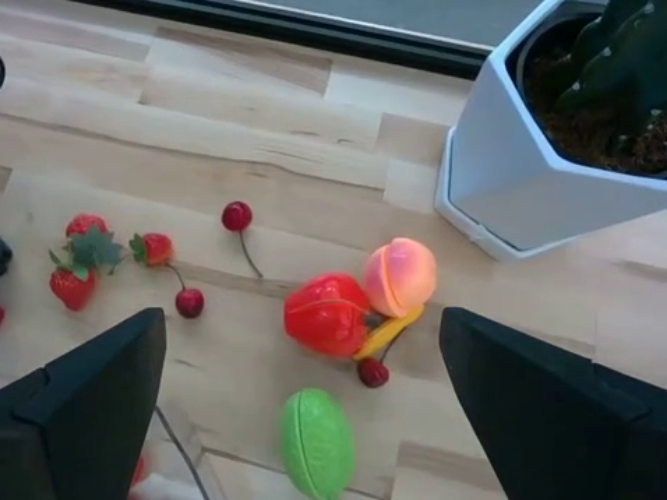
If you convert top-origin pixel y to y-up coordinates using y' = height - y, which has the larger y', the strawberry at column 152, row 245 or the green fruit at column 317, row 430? the strawberry
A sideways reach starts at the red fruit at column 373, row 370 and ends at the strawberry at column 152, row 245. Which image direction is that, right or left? left
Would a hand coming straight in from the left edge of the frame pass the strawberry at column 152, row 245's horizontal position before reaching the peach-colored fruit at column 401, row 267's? yes
